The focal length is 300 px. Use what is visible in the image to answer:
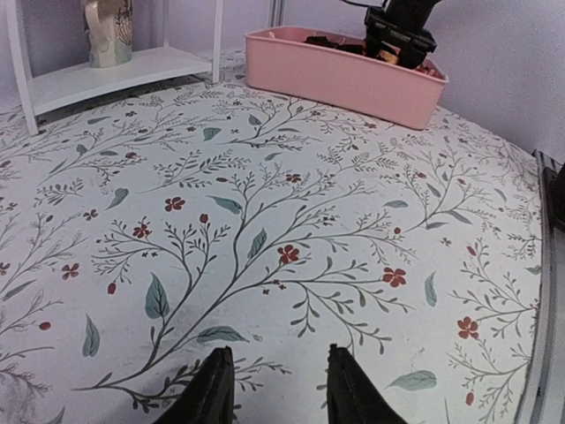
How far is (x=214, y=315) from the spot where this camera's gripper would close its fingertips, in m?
0.072

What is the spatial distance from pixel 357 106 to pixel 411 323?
1.067 ft

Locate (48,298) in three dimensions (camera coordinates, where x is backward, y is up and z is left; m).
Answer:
(-0.143, -0.056, 0.143)

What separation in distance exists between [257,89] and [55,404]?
450 mm

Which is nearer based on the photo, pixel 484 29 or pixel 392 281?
pixel 392 281

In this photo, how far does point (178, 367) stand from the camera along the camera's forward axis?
5.14 inches

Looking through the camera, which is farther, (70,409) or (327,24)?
(327,24)

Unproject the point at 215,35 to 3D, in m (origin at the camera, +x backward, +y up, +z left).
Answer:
(-0.392, 0.256, 0.095)

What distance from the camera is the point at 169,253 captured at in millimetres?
185

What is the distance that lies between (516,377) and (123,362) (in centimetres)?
23.3

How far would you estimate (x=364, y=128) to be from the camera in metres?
0.369

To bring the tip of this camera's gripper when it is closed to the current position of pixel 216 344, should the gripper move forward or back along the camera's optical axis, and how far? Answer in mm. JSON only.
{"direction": "forward", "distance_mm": 49}

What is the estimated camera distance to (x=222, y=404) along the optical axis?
0.258 feet

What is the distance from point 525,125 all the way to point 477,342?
0.549 metres

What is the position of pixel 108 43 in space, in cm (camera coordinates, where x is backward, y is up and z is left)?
(-37.2, 25.7, 26.9)

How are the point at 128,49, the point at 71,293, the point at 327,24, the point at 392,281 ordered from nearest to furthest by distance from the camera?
the point at 71,293
the point at 392,281
the point at 128,49
the point at 327,24

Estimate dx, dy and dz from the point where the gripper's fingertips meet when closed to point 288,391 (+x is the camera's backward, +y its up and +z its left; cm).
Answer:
(-3.4, -3.7, -0.4)

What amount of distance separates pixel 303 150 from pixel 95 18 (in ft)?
1.140

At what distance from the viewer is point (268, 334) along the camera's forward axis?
0.497 ft

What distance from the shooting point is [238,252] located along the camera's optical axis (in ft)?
0.634

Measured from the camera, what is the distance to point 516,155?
0.406m

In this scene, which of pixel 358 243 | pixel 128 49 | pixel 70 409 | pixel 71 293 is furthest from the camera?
pixel 128 49

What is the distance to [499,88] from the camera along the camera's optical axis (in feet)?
1.531

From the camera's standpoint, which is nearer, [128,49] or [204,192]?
[204,192]

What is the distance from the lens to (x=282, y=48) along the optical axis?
0.381 m

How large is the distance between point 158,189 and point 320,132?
196 mm

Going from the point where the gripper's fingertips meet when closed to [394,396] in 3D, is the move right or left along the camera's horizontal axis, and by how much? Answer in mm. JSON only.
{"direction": "right", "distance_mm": 59}
